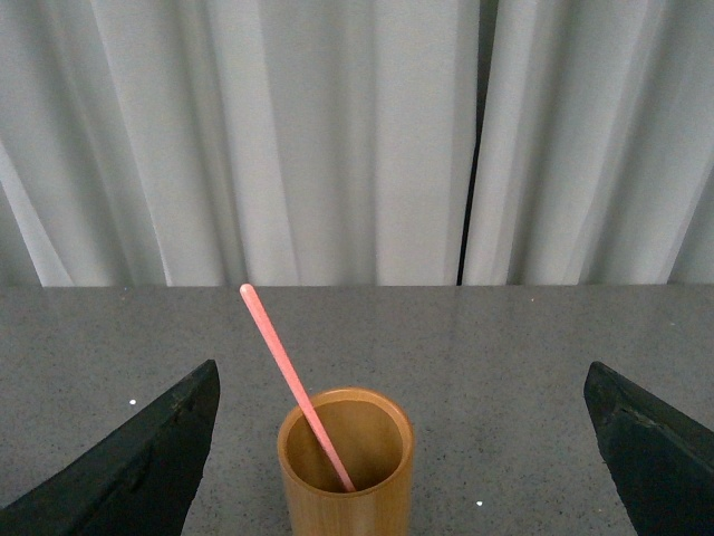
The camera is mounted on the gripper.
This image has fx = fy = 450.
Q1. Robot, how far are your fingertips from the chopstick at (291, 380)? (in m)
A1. About 0.189m from the chopstick at (291, 380).

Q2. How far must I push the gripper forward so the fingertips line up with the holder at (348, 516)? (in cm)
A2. Close to 6.7cm.

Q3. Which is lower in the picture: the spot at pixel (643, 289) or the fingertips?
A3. The fingertips are lower in the picture.

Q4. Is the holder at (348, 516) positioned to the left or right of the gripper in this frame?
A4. Left, that's it.

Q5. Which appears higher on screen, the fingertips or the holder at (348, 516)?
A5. The fingertips are higher in the shot.

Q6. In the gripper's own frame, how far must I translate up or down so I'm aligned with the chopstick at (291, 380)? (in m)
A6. You'd move 0.127m down.

